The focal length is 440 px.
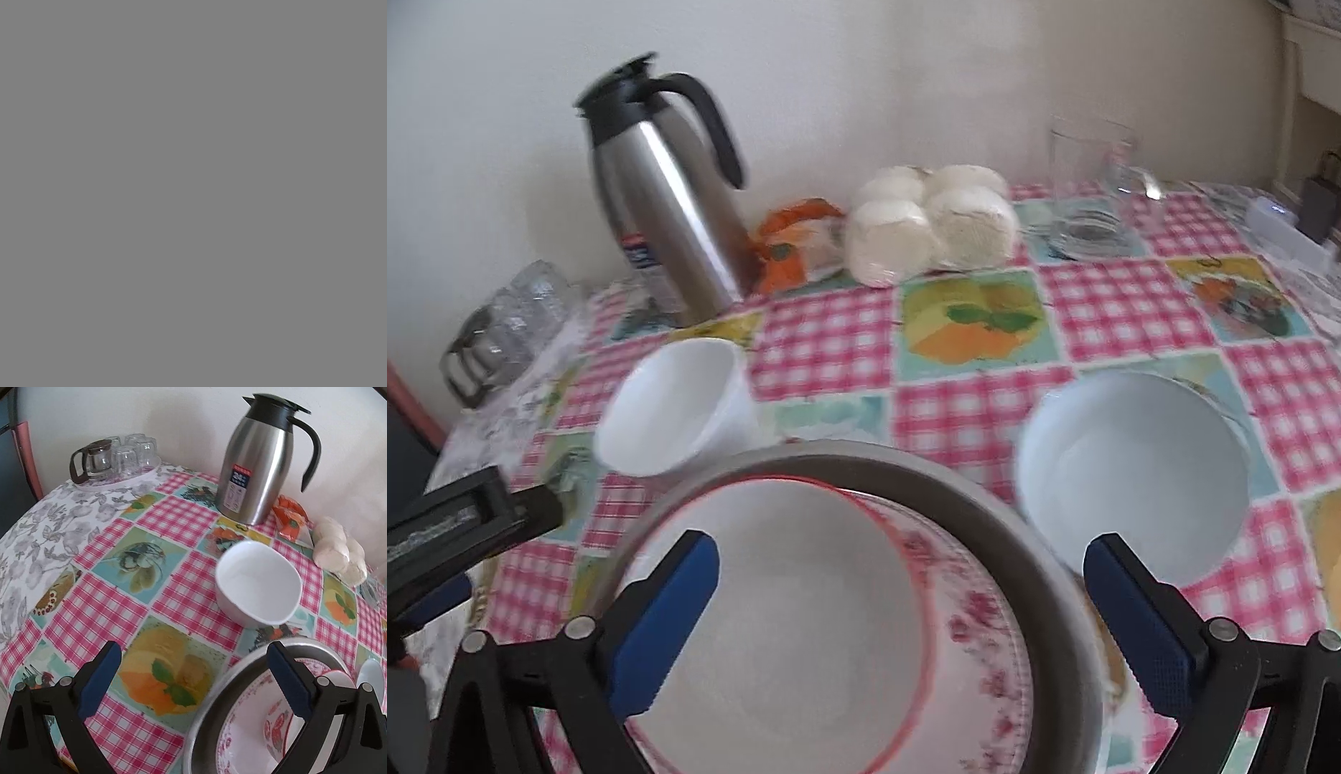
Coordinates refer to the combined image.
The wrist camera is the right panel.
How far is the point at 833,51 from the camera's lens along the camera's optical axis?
39.1 cm

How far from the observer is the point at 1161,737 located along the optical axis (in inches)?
4.48

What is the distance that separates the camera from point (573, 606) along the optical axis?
239mm

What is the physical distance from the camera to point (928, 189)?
0.359m

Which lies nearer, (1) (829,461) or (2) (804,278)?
(1) (829,461)

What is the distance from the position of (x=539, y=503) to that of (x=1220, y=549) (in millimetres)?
273

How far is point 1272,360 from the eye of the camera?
217 millimetres

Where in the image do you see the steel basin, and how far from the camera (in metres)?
[1040,582], 0.140 metres

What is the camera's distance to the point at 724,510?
15.5 cm

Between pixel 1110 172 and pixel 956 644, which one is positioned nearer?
pixel 956 644

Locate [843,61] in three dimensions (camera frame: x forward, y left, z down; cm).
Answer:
(39.9, 3.1, -37.1)

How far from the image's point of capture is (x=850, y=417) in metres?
0.291

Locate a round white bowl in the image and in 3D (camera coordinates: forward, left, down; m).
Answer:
(1135, 473), at (0.183, -0.132, 0.042)

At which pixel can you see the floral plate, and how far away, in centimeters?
(982, 674), 13.5 centimeters

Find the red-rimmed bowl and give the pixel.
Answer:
(774, 644)

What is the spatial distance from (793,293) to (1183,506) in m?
0.356

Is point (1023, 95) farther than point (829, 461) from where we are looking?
Yes

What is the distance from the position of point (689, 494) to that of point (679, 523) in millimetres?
52

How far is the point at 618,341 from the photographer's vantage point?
45.6cm

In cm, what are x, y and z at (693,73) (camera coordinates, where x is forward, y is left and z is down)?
(40.3, 21.3, -37.7)

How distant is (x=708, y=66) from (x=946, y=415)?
1.592ft
